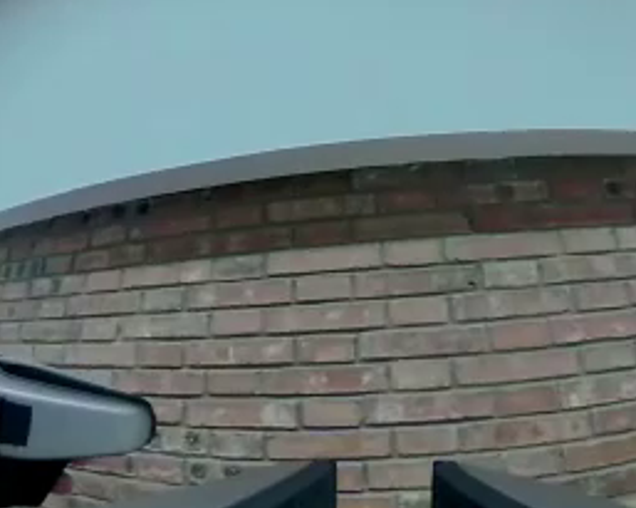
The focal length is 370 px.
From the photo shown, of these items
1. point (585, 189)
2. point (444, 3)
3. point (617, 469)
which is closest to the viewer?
point (617, 469)

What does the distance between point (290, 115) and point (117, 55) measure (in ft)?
1.962

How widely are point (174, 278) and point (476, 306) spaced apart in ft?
2.086

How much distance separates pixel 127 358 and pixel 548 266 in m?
0.904

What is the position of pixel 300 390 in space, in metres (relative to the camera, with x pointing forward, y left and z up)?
(0.674, 0.037, -0.253)

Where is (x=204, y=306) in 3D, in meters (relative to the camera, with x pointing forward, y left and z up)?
(0.780, 0.240, -0.106)

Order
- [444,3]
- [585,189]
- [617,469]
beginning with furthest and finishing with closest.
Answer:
[444,3]
[585,189]
[617,469]

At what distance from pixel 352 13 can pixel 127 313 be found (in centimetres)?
83.2

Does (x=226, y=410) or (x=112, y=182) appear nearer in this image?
(x=226, y=410)

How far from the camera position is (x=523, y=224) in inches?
26.27

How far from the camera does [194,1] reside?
0.917 m

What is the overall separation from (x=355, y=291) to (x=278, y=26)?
0.619 meters

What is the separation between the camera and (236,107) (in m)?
0.745

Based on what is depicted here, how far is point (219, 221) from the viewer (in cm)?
83.6

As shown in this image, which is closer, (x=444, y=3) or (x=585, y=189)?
(x=585, y=189)

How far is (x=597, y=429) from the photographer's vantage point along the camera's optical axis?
1.670 feet

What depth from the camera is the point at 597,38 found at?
24.00 inches

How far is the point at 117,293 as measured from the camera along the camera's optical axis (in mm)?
848

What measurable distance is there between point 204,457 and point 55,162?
2.509ft

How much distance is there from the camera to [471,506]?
7.7 centimetres

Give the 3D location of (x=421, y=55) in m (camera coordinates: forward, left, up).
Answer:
(0.682, -0.194, 0.399)

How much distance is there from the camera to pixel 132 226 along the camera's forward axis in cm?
89.7

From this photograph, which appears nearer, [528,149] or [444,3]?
[528,149]
